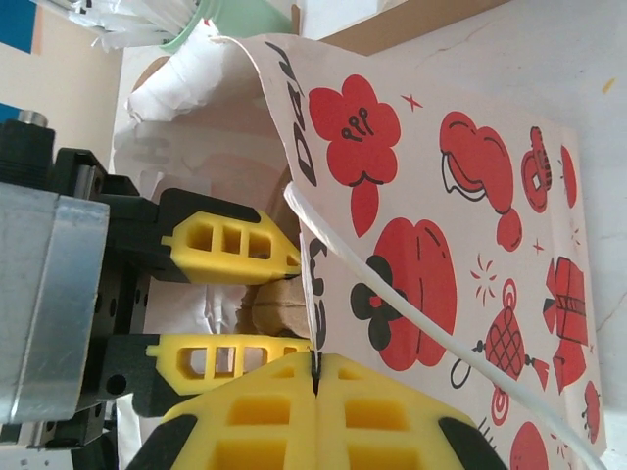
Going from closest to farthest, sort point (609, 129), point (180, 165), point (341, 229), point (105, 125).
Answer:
point (341, 229) < point (180, 165) < point (609, 129) < point (105, 125)

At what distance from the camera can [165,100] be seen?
15.5 centimetres

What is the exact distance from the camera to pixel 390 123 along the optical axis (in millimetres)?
149

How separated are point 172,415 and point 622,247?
32.9cm

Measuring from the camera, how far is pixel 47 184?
0.253 feet

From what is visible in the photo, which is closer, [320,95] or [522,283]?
[320,95]

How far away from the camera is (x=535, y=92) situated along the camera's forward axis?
32.1 cm

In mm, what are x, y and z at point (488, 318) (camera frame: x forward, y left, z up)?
(178, -82, -39)

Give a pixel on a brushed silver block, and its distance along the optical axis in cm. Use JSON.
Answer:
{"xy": [49, 304], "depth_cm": 6.9}

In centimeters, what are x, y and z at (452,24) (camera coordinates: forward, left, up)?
(37.0, -13.6, 20.4)

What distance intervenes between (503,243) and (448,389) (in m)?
0.084

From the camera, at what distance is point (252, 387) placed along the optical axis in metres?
0.073

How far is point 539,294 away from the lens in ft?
0.694

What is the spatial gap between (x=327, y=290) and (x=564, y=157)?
232mm

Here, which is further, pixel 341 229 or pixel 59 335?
pixel 341 229

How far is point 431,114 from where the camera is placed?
0.168m

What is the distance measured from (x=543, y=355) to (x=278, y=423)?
189 millimetres

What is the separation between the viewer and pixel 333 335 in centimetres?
10.4
